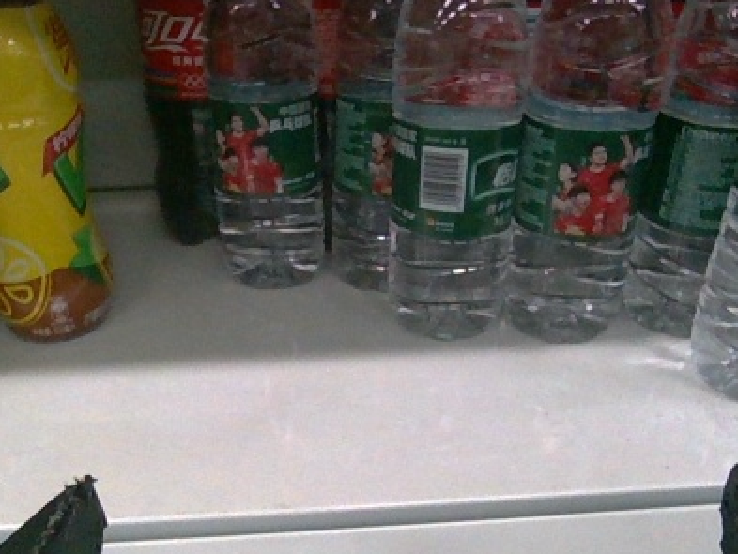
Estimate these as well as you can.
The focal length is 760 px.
**Question:** Would pixel <271, 183> be farther from the viewpoint than pixel <466, 209>? (yes/no)
**Answer:** Yes.

**Question:** Who's farther from the camera here, pixel <6, 139> or pixel <226, 220>?
**Answer:** Pixel <226, 220>.

**Question:** camera to pixel <474, 128> distance pls
**Answer:** Estimated at 0.35 meters.

**Question:** How far apart are pixel <271, 183> and pixel <14, 367> in real space, point to point?
**Answer:** Looks like 0.17 meters.

**Question:** what is distance of pixel <348, 92> to the camera
**Answer:** Looks like 0.41 meters.

